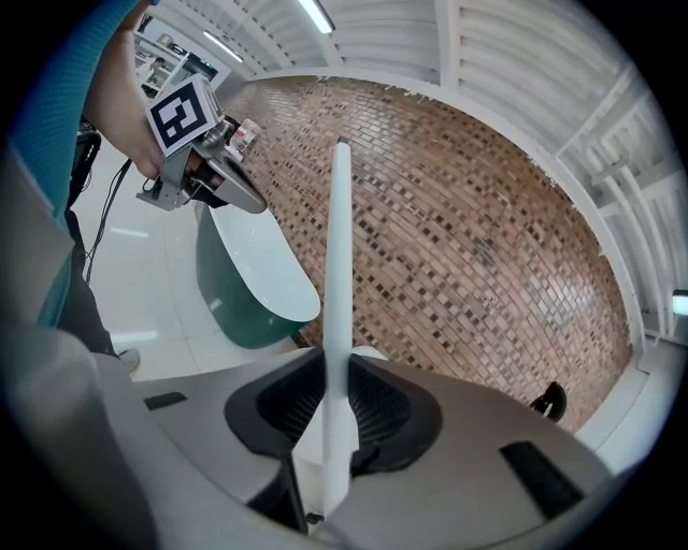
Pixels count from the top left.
Input: depth of the pole at column 339, row 269
Use cm. Digits only.
Output: 12.4
Input: What's the range from the camera to pixel column 191, row 248, in cm? Digits only.
Output: 118.7
Input: Am I right that pixel column 389, row 220 is closer to the camera than pixel column 273, row 199, or not?
Output: yep
